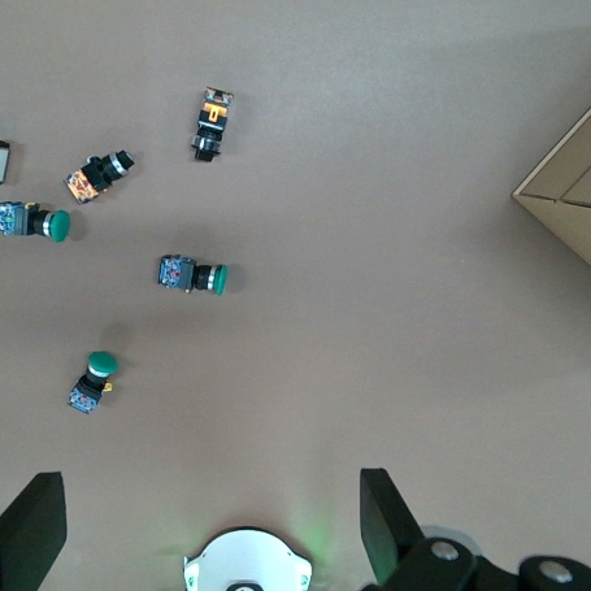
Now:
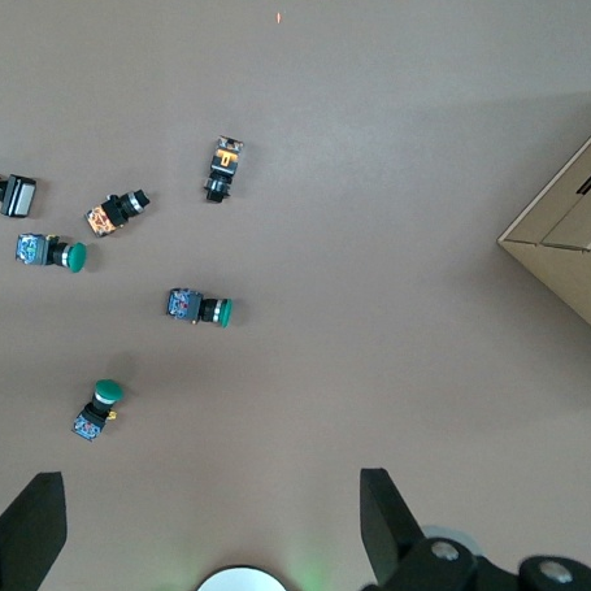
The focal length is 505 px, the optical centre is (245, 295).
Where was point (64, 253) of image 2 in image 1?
[45, 222]
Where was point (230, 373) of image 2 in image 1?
[228, 341]
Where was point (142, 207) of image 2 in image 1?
[125, 169]
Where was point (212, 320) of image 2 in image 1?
[206, 288]
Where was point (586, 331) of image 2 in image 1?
out of view
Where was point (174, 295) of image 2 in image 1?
[165, 263]
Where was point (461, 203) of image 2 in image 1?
[474, 154]
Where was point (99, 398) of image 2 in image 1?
[93, 371]
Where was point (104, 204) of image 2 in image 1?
[84, 168]
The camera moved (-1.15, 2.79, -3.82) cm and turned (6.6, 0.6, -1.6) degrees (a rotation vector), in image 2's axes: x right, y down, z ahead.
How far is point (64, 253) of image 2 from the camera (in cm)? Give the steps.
Same point in image 1: (45, 222)
Lens distortion: small
Without the rotation = (45, 222) rotated by (-6.6, -0.6, 1.6) degrees = (42, 275)
Disparity in x = 42 - 64 = -22 px
Pixels from centre = 42 - 245 = -203 px
Depth = (focal length · move right - pixels from centre · move ahead) / disparity = (505 · (-1.15) - (-203) · (-3.82)) / (-22) = (-580.75 - 775.46) / (-22) = -1356.21 / (-22) = 61.6 cm
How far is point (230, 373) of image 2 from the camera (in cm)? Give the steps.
Same point in image 1: (228, 341)
Lens distortion: small
Without the rotation = (228, 341) rotated by (-6.6, -0.6, 1.6) degrees = (220, 400)
Disparity in y = 400 - 373 = 27 px
Pixels from centre = 400 - 295 = 105 px
Depth = (focal length · move down - pixels from centre · move ahead) / disparity = (505 · 2.79 - 105 · (-3.82)) / 27 = (1408.95 - (-401.1)) / 27 = 1810.05 / 27 = 67.0 cm
